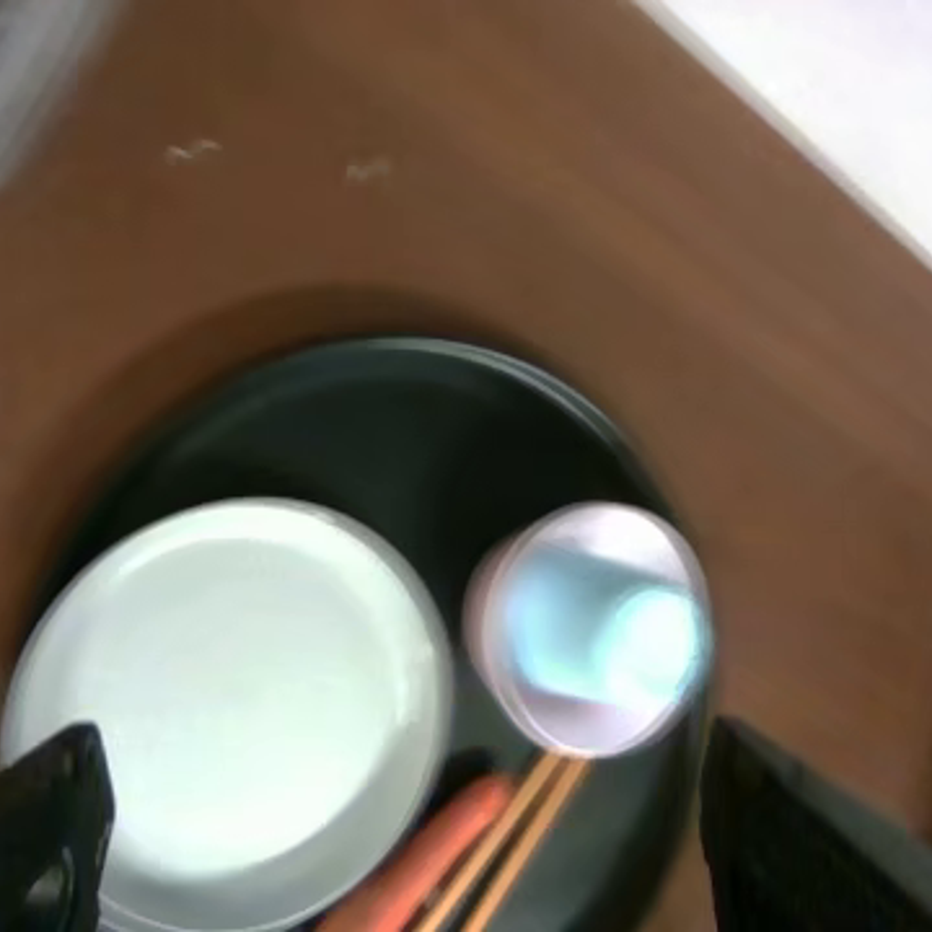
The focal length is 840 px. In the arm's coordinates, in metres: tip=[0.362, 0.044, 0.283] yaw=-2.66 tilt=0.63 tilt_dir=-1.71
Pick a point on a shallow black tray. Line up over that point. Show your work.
Shallow black tray: at (423, 436)
Spot straight below the gripper: (145, 576)
Error right in the picture ~ 0.130 m
Error up in the picture ~ 0.065 m
Picture right, in the arm's axes = (cos(yaw), sin(yaw)) = (cos(-2.66), sin(-2.66)) = (-0.886, -0.463)
Picture up, in the arm's axes = (-sin(yaw), cos(yaw)) = (0.463, -0.886)
Move = error right * picture right + error up * picture up = 0.130 * (-0.886, -0.463) + 0.065 * (0.463, -0.886) = (-0.085, -0.118) m
New position = tip + move = (0.362, 0.044) + (-0.085, -0.118) = (0.277, -0.074) m
Length of the move = sqrt((-0.085)**2 + (-0.118)**2) = 0.145 m
Lined up before the move (within 0.02 m)? 0.145 >= 0.02, so no
